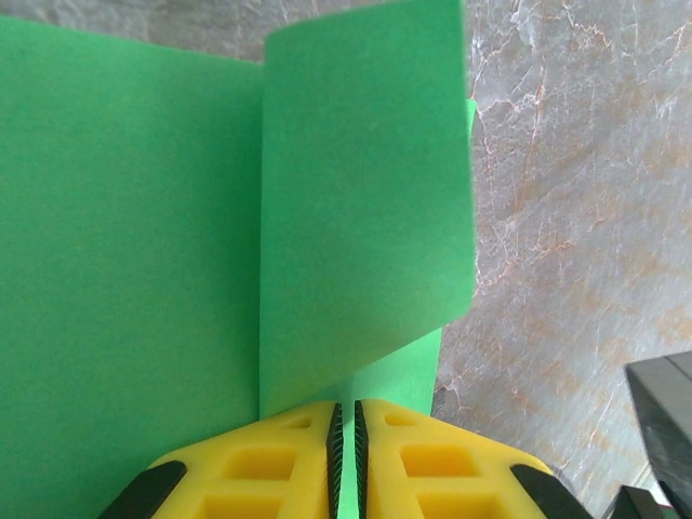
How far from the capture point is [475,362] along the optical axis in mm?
133

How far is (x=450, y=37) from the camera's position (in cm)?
6.7

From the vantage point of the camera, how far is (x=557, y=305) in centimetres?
16.8

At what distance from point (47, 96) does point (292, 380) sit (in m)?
0.057

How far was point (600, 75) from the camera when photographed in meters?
0.142

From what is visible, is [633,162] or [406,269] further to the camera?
[633,162]

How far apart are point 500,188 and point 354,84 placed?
6.8cm

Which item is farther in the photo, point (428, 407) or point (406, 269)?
point (428, 407)

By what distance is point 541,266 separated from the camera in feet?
0.486

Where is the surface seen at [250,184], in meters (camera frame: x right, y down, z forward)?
(-0.014, -0.012, 0.066)

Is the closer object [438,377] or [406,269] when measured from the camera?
[406,269]

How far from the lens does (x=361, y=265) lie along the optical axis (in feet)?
0.244

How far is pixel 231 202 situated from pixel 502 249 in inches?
3.51

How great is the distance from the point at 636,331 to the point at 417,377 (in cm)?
23.5

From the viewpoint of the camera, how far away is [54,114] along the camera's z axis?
4.9 cm

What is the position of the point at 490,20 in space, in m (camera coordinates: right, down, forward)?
(0.034, -0.055, 0.097)

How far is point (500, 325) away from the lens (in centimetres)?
13.8
